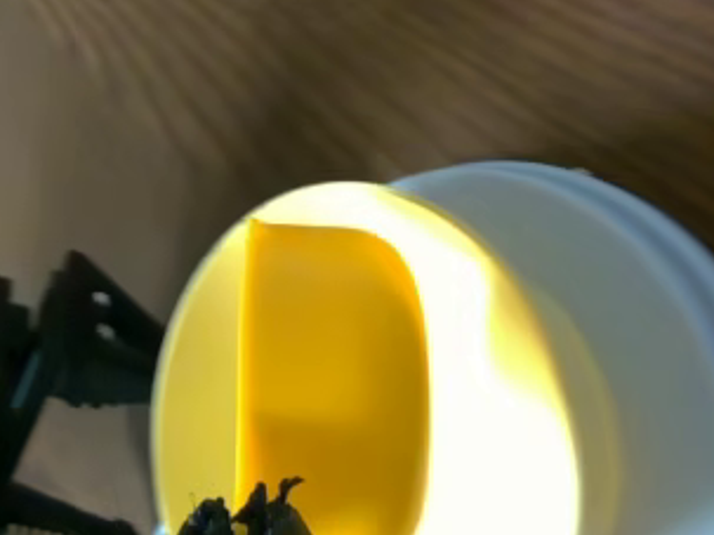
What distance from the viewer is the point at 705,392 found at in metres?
0.169

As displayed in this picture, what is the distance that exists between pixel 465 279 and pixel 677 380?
0.054 meters

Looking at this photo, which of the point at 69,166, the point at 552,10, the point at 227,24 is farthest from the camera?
the point at 69,166

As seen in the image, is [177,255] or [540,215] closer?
[540,215]

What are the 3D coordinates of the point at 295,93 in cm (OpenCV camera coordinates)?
(-2.5, -6.9, 30.6)

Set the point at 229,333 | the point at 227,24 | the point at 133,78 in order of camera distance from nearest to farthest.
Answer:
the point at 229,333 → the point at 227,24 → the point at 133,78

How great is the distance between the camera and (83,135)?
407 millimetres

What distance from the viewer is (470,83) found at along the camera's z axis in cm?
25.7

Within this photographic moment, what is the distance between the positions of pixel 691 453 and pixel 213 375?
4.65 inches

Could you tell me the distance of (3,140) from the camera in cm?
47.2

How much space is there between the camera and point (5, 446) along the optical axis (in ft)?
0.753

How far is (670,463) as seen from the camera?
0.556ft

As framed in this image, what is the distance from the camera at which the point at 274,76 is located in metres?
0.314

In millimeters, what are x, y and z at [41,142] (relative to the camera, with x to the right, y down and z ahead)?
(-190, -76, 440)

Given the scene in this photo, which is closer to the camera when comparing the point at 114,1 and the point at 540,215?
the point at 540,215

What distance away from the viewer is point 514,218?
19.6 cm

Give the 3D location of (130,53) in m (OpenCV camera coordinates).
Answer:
(-0.117, -0.111, 0.386)

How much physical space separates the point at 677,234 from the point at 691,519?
65 mm

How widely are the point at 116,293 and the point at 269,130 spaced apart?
0.093 metres

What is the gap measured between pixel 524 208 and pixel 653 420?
57 millimetres

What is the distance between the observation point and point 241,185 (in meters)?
0.319

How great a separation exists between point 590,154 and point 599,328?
0.220 ft

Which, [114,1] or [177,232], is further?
[114,1]
